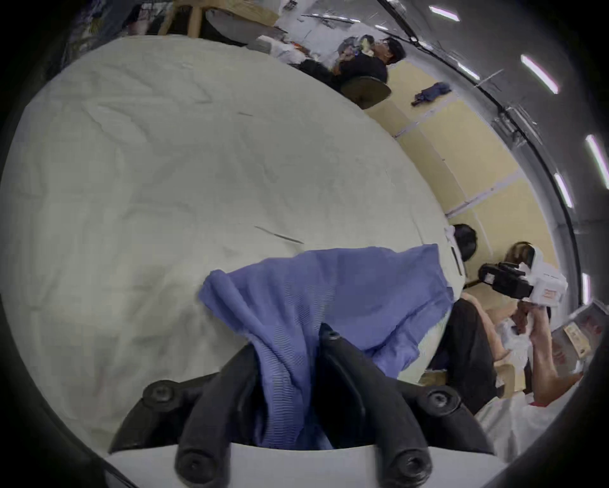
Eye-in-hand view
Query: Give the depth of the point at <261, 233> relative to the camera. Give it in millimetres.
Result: 150
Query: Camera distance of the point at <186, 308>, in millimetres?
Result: 95
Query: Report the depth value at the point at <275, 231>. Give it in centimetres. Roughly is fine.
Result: 16
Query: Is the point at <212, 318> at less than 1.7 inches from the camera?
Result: No
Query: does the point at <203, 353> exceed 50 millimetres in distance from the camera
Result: Yes
